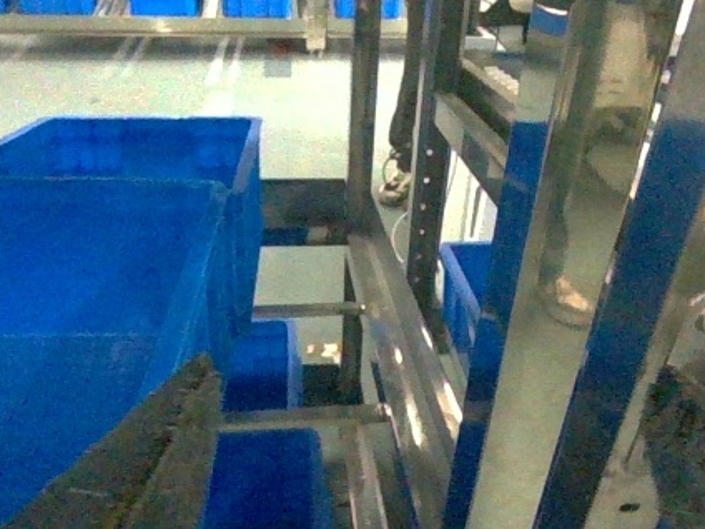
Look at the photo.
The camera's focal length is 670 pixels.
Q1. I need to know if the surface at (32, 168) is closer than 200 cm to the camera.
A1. Yes.

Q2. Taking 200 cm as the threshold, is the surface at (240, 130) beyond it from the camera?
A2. No.

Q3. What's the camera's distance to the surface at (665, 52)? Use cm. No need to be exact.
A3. The depth is 21 cm.

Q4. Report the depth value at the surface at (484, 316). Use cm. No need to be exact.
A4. It's roughly 30 cm from the lens.

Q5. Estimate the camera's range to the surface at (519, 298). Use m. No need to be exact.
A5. 0.26 m.

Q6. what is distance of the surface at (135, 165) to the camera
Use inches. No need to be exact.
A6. The depth is 40 in.

